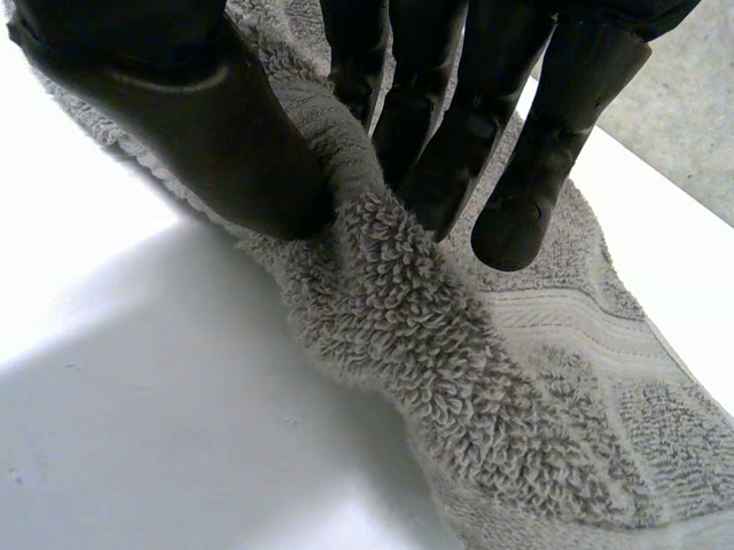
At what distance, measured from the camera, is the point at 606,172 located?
0.529 meters

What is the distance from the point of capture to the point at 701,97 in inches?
22.49

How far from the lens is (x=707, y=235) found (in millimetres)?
529

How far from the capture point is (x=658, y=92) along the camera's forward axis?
593 mm

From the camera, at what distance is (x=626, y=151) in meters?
0.615

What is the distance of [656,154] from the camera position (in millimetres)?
618

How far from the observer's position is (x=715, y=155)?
583mm

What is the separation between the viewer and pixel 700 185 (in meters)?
0.604

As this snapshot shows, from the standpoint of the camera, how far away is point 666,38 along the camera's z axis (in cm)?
56.9
